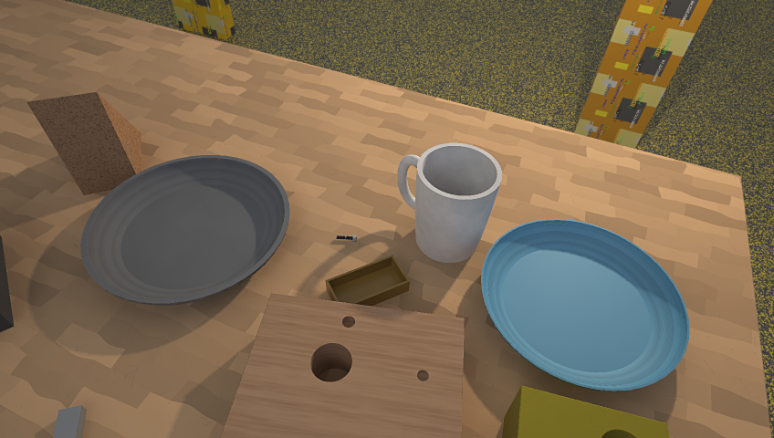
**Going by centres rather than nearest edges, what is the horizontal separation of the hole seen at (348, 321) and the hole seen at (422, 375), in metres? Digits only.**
0.070

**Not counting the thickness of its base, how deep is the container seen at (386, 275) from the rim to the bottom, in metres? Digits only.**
0.013

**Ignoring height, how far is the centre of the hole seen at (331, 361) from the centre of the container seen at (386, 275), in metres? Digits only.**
0.094

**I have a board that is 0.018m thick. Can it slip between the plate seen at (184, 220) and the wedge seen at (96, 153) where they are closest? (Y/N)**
N

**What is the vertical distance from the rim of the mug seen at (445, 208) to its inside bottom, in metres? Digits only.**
0.084

